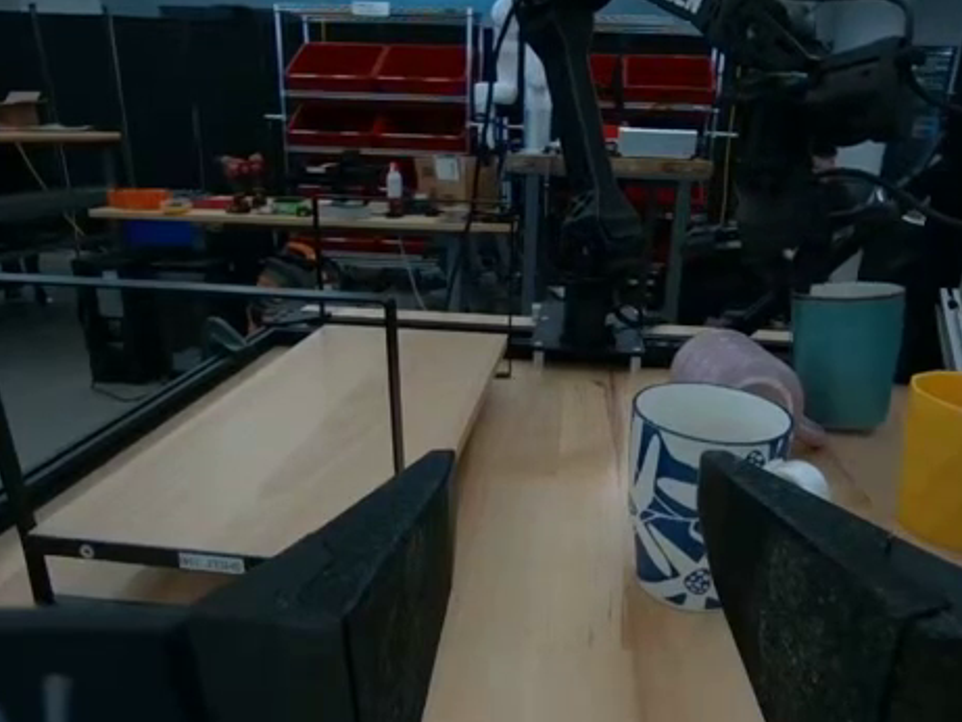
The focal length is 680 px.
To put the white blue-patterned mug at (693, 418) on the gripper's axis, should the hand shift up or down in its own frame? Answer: down
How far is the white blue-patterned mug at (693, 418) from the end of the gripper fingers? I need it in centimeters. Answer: ~26.2 cm
